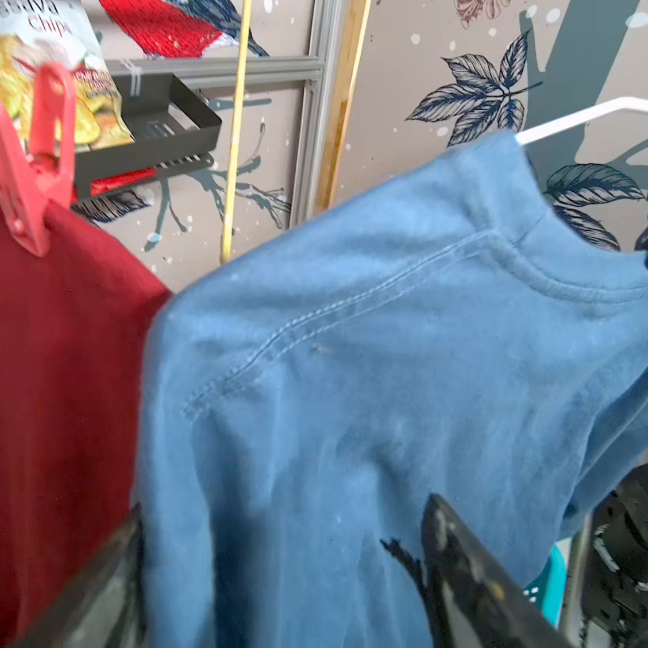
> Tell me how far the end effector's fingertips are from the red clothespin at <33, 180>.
10.9cm.
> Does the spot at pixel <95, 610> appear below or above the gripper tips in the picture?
Below.
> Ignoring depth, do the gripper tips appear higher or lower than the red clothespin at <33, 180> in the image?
Lower.
